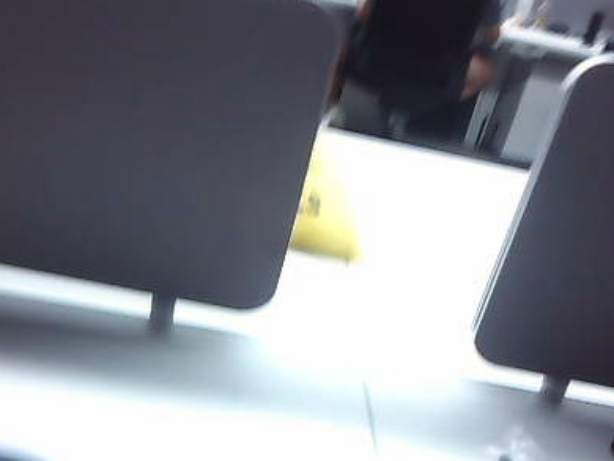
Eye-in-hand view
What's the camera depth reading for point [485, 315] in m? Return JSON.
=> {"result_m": 0.694}
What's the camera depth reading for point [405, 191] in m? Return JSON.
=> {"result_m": 1.193}
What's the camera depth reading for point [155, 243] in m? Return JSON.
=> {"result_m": 0.651}
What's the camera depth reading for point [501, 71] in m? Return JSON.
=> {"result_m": 4.061}
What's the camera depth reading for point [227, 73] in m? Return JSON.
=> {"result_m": 0.579}
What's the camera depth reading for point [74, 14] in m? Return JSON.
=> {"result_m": 0.555}
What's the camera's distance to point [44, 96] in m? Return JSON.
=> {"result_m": 0.585}
